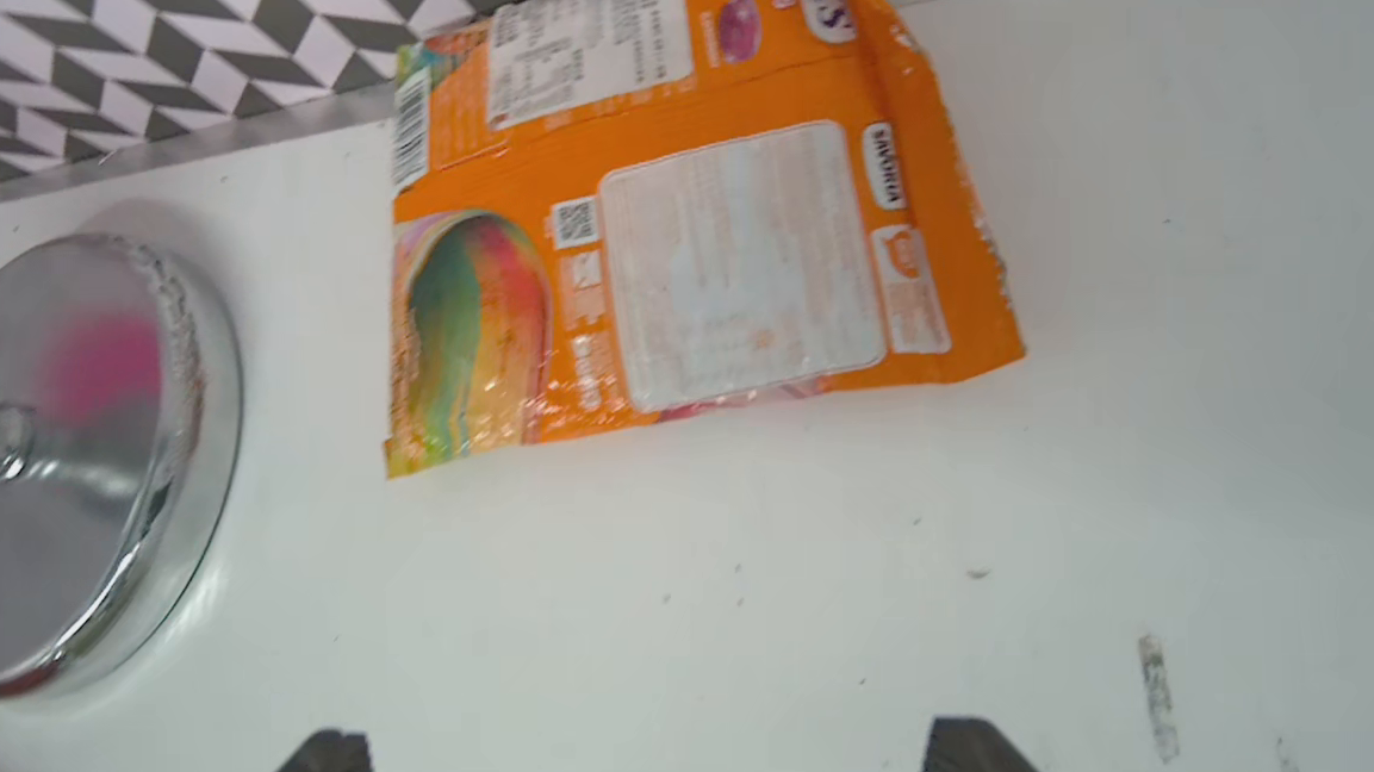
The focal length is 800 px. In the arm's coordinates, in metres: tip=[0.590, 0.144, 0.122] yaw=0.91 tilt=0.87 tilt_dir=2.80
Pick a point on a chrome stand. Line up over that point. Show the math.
Chrome stand: at (62, 465)
Spot straight below the gripper: (758, 674)
Error right in the image ≈ -0.221 m
Error up in the image ≈ 0.053 m
Image right, in the arm's axes = (cos(yaw), sin(yaw)) = (cos(0.91), sin(0.91)) = (0.614, 0.790)
Image up, in the arm's axes = (-sin(yaw), cos(yaw)) = (-0.790, 0.614)
Move = error right · image right + error up · image up = -0.221 · (0.614, 0.790) + 0.053 · (-0.790, 0.614) = (-0.178, -0.142) m
Target = tip + move = (0.590, 0.144) + (-0.178, -0.142) = (0.412, 0.002) m
Length of the move = √((-0.178)² + (-0.142)²) = 0.228 m
Already lined up (within 0.02 m)? 0.228 ≥ 0.02, so no
